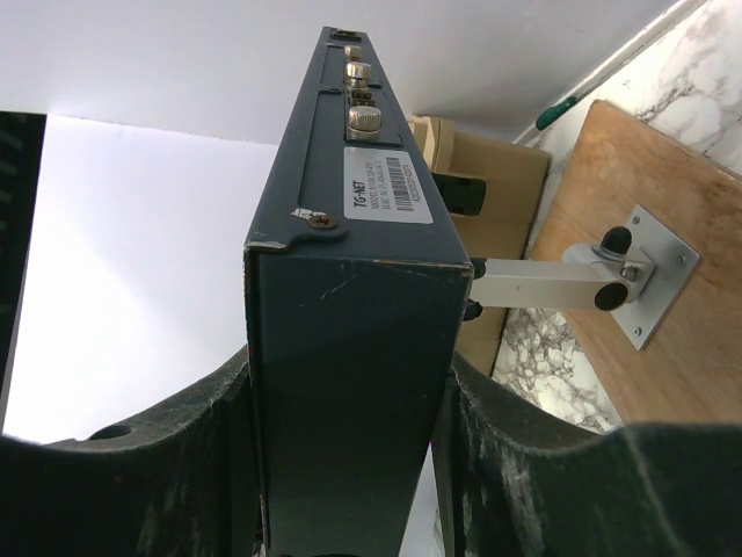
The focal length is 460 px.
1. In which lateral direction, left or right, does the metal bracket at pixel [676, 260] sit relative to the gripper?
right
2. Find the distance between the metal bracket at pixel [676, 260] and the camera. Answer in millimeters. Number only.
372
